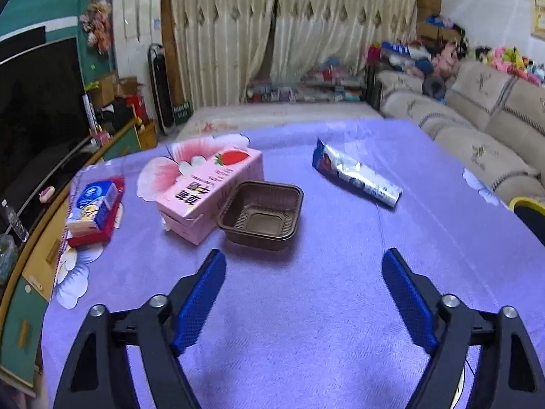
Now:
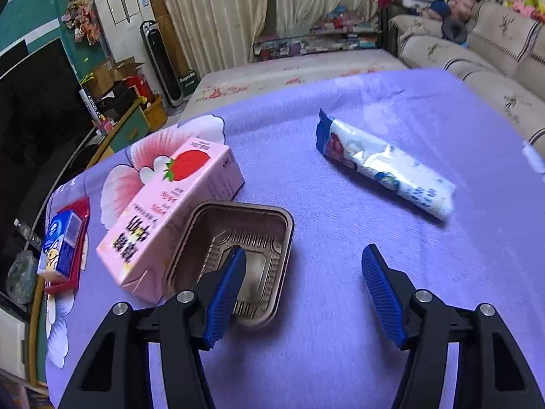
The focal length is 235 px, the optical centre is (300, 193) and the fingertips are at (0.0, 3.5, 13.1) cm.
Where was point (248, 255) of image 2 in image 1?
[268, 217]
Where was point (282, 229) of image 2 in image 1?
[295, 201]
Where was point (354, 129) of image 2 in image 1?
[338, 152]
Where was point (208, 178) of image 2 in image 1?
[248, 167]
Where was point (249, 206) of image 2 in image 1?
[275, 184]
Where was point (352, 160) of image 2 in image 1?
[335, 169]
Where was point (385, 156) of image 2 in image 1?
[356, 168]
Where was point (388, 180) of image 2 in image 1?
[358, 182]
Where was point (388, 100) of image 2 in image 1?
[362, 139]
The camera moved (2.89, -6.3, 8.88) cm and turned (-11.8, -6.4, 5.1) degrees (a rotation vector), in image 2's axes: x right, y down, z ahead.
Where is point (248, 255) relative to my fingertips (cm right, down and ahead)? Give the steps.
Same point in image 1: (268, 217)
Lens distortion: small
Without the rotation = (268, 217) rotated by (11.8, 6.4, -5.1) degrees = (295, 170)
Shift in y = 170 - 255 = -85 px
Pixels from centre = 170 - 193 = -23 px
Depth = (focal length * move down - pixels from centre * move ahead) / shift = (235 * (-6.3) - (-23) * 8.88) / (-85) = (-1480.5 - (-204.24)) / (-85) = -1276.26 / (-85) = 15.0 cm
Right of the camera ~ -3.5 cm
Down from the camera ~ 4.1 cm
From the fingertips = (right, down, depth) - fingertips = (-3.5, 4.1, 15.0) - (0.0, 3.5, 13.1) = (-3.5, 0.6, 1.9) cm
If I closed now, would that point be between the fingertips? no
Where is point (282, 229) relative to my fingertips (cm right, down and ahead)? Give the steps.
Same point in image 1: (295, 201)
Lens distortion: small
Without the rotation = (295, 201) rotated by (11.8, 6.4, -5.1) degrees = (320, 151)
Shift in y = 151 - 229 = -78 px
Pixels from centre = 151 - 193 = -42 px
Depth = (focal length * move down - pixels from centre * move ahead) / shift = (235 * (-6.3) - (-42) * 8.88) / (-78) = (-1480.5 - (-372.96)) / (-78) = -1107.54 / (-78) = 14.2 cm
Right of the camera = (x - centre x) * depth / focal length = (282 - 300) * 14.2 / 235 = -1.1 cm
Down from the camera = (y - centre y) * depth / focal length = (229 - 193) * 14.2 / 235 = 2.2 cm
From the fingertips = (right, down, depth) - fingertips = (-1.1, 2.2, 14.2) - (0.0, 3.5, 13.1) = (-1.1, -1.3, 1.1) cm
If I closed now, would that point be between the fingertips? maybe
